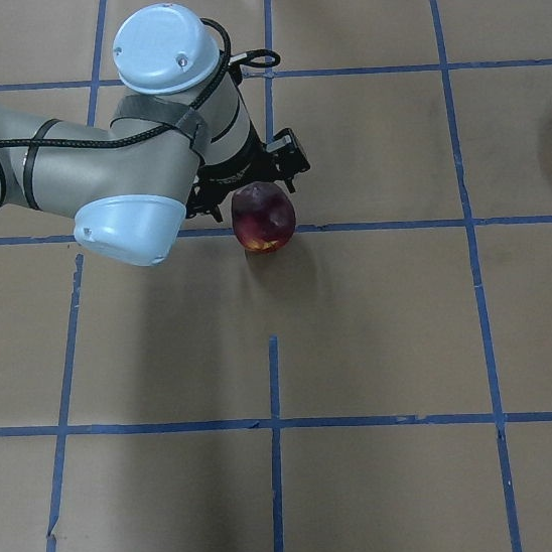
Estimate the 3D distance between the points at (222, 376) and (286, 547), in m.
0.19
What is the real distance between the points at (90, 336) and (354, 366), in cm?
31.3
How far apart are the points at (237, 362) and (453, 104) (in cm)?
45.3
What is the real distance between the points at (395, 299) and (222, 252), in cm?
21.8
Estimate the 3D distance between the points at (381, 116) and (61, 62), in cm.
46.0
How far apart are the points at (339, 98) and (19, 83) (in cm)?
45.2
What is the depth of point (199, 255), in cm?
87.3
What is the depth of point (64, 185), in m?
0.53
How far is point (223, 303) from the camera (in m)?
0.84
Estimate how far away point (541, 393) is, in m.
0.78
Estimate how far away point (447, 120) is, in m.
0.94
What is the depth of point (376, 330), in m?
0.83
